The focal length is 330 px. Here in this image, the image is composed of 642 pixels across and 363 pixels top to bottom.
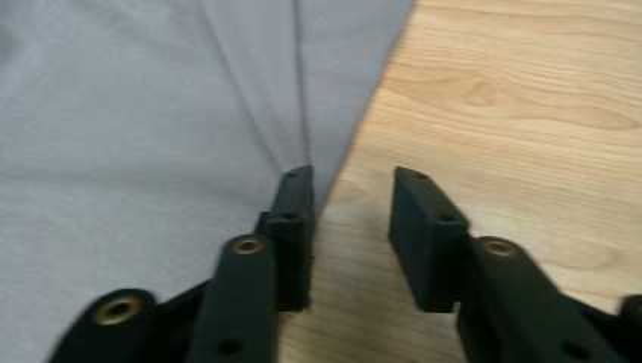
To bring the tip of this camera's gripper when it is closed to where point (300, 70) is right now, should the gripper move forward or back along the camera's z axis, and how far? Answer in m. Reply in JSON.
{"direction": "forward", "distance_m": 0.024}

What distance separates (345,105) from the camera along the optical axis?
0.13 meters

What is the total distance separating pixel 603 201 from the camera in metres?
0.11

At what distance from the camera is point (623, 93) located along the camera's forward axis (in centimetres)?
13.4

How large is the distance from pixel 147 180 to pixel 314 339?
0.234 feet

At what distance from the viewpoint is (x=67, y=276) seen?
0.296 feet

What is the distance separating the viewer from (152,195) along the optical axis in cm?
10.1

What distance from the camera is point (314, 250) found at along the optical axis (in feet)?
0.36

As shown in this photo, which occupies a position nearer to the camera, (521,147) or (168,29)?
(521,147)

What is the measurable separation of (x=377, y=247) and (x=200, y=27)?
0.451ft

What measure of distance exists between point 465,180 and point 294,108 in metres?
0.07

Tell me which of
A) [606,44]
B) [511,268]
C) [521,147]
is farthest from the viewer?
[606,44]

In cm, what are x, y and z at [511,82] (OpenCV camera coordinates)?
(8.2, -4.3, 13.9)

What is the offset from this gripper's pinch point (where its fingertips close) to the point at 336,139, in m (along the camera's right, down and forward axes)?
(-0.003, -0.023, 0.004)

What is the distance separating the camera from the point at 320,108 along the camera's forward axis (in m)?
0.12

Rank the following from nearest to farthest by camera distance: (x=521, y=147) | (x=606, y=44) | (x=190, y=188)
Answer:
(x=190, y=188) → (x=521, y=147) → (x=606, y=44)

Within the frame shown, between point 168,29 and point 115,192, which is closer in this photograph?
point 115,192

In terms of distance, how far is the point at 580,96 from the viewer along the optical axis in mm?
134

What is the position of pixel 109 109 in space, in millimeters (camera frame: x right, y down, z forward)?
(-91, -32, 141)

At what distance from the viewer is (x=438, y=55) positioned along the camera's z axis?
0.485 feet

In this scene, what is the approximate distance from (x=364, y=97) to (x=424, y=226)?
0.08 metres

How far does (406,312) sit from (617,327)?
5.1 cm

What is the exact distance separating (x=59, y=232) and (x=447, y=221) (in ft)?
0.35

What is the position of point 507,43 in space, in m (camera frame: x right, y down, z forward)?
(0.087, -0.064, 0.150)

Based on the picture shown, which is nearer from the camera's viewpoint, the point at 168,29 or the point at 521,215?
the point at 521,215

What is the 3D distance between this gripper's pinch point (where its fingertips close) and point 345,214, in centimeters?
0.3

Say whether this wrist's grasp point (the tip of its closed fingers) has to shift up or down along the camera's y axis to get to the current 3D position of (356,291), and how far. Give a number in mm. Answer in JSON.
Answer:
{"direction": "down", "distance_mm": 26}
